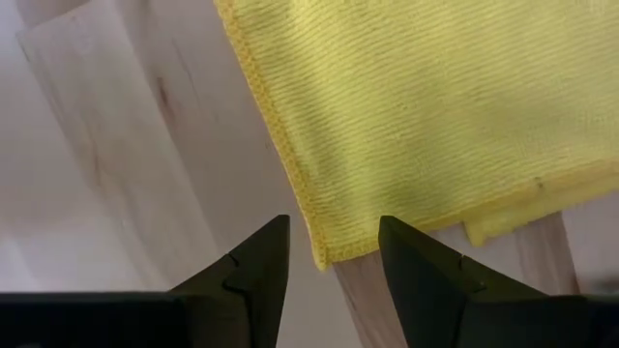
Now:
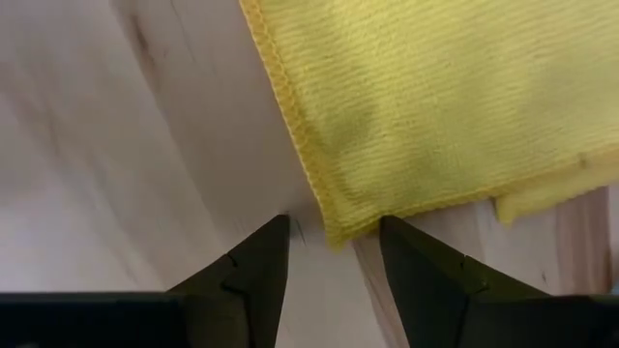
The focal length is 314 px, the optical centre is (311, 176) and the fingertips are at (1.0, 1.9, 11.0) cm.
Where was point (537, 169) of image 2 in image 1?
[497, 193]
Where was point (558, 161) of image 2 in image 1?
[516, 185]
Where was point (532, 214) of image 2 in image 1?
[499, 236]
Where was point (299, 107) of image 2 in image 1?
[290, 146]
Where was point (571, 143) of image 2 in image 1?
[524, 169]
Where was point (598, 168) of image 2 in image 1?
[550, 195]
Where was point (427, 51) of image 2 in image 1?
[387, 98]
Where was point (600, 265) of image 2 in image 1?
[568, 288]
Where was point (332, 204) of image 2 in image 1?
[318, 226]
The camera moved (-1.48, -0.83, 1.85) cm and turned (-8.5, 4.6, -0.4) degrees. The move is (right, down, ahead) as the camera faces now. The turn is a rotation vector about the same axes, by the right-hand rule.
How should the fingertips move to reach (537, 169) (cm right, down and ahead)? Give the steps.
In image 1: (497, 193)
Lens distortion: small
Corrected for the turn = (497, 193) rotated by (8.5, -4.6, 0.4) degrees = (465, 148)
Parallax in x = 465 − 537 = -72 px
Pixels from centre = 465 − 311 = 154 px
Depth = (focal length × move right − pixels from centre × move ahead) ÷ parallax = (314 × (-1.48) − 154 × 1.85) ÷ (-72) = (-464.72 − 284.9) ÷ (-72) = -749.62 ÷ (-72) = 10.4 cm
Right of the camera = (x − centre x) × depth ÷ focal length = (537 − 311) × 10.4 ÷ 314 = 7.5 cm
Down from the camera = (y − centre y) × depth ÷ focal length = (169 − 176) × 10.4 ÷ 314 = -0.2 cm
Offset = (right, down, depth) − fingertips = (7.5, -0.2, 10.4) − (1.0, 1.9, 11.0) = (6.5, -2.1, -0.6) cm
If I closed now, would that point be between the fingertips? no
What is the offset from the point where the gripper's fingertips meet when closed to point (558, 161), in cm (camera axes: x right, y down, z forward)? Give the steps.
In image 1: (516, 185)
Lens distortion: small
Corrected for the turn = (516, 185) rotated by (8.5, -4.6, 0.4) degrees = (483, 140)
Parallax in x = 483 − 558 = -75 px
Pixels from centre = 483 − 311 = 172 px
Depth = (focal length × move right − pixels from centre × move ahead) ÷ parallax = (314 × (-1.48) − 172 × 1.85) ÷ (-75) = (-464.72 − 318.2) ÷ (-75) = -782.92 ÷ (-75) = 10.4 cm
Right of the camera = (x − centre x) × depth ÷ focal length = (558 − 311) × 10.4 ÷ 314 = 8.2 cm
Down from the camera = (y − centre y) × depth ÷ focal length = (161 − 176) × 10.4 ÷ 314 = -0.5 cm
Offset = (right, down, depth) − fingertips = (8.2, -0.5, 10.4) − (1.0, 1.9, 11.0) = (7.2, -2.4, -0.6) cm
If I closed now, would that point be between the fingertips? no
